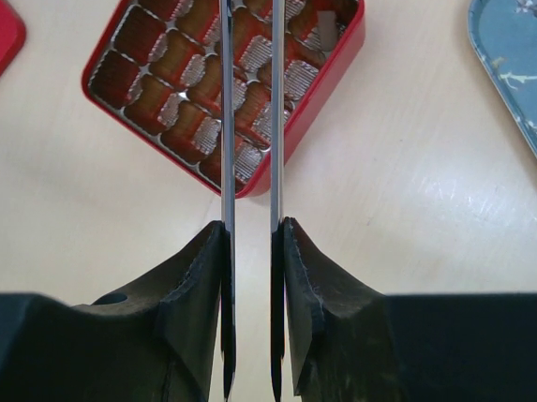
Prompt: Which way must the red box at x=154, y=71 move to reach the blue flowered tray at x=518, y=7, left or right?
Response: right

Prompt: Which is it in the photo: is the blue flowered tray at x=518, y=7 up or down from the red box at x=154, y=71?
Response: up

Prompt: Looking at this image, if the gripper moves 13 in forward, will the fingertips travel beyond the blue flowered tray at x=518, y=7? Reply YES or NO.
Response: YES

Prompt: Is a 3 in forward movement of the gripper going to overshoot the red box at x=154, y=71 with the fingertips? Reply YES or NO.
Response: NO

